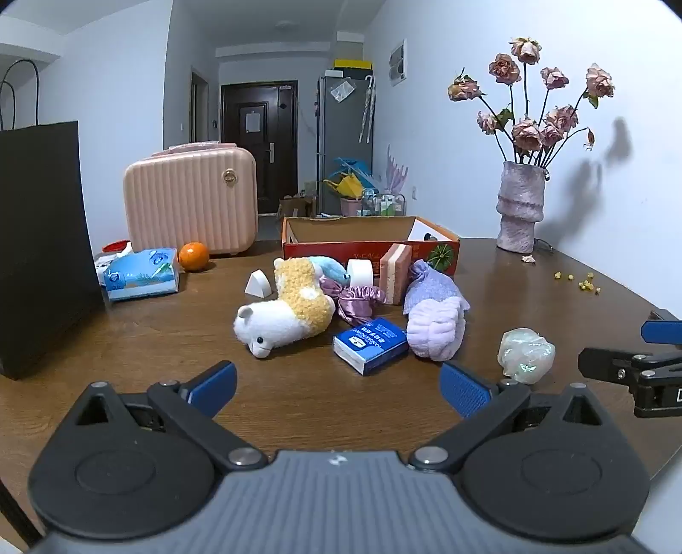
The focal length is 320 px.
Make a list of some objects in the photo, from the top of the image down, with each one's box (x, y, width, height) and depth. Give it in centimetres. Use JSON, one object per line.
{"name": "pink suitcase", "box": [124, 142, 134, 112], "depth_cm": 60.4}
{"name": "white textured vase", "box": [497, 161, 49, 93], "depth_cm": 70.1}
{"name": "red cardboard box", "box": [282, 216, 178, 59], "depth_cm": 76.3}
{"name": "orange fruit", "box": [178, 242, 31, 29], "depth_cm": 57.8}
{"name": "blue tissue pack", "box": [104, 248, 75, 53], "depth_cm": 47.0}
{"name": "white plush alpaca toy", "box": [234, 258, 101, 100], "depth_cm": 35.8}
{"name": "purple plush towel", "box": [403, 260, 67, 55], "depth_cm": 45.7}
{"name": "white triangular block", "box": [245, 269, 27, 29], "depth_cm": 48.8}
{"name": "purple satin scrunchie", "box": [320, 276, 66, 50], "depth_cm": 39.4}
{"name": "blue tissue pack", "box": [333, 318, 75, 57], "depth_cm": 33.1}
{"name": "crumpled clear plastic bag", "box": [497, 328, 58, 57], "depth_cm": 27.8}

